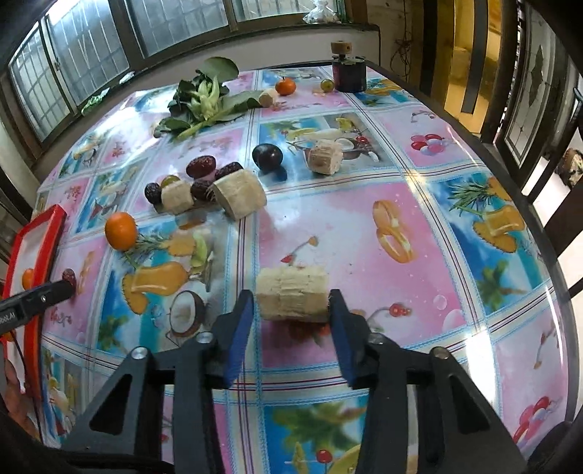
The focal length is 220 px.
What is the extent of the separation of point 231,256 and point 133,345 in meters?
0.100

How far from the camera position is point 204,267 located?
0.146 metres

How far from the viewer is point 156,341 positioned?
0.388 feet

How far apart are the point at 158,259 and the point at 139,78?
4.159 ft

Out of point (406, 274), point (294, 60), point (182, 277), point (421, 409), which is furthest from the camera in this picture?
point (294, 60)

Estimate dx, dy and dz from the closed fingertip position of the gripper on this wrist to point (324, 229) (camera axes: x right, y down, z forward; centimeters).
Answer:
(2.3, -4.4, 1.9)

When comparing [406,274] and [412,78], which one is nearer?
[406,274]

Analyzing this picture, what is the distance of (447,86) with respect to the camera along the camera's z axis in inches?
26.81

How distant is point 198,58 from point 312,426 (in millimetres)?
1293

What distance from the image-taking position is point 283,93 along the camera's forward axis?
0.968 feet

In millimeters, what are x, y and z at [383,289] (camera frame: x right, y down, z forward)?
(55, 28, 119)

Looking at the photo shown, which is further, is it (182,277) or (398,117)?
(398,117)

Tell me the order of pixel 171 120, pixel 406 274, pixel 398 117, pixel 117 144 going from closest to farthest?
1. pixel 406 274
2. pixel 398 117
3. pixel 171 120
4. pixel 117 144

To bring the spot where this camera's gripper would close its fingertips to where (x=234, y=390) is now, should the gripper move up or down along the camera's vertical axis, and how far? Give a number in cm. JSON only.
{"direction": "down", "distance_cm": 4.4}

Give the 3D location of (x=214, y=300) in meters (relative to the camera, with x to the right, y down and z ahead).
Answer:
(-0.047, 0.037, 0.131)

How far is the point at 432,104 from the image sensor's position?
9.24 inches

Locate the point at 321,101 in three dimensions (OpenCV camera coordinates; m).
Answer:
(0.045, -0.195, 0.270)

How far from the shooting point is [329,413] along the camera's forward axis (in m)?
0.086

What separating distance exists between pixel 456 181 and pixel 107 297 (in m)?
0.319

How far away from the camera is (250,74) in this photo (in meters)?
0.382

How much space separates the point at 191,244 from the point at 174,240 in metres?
0.018

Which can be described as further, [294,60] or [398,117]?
[294,60]

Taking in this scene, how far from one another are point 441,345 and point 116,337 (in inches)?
8.55

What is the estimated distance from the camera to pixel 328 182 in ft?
0.565

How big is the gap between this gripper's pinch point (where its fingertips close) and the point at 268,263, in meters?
0.028

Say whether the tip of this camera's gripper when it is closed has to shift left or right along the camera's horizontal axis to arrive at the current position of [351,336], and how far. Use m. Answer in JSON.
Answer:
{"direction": "right", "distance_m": 0.023}

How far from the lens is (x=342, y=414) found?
8.5 centimetres
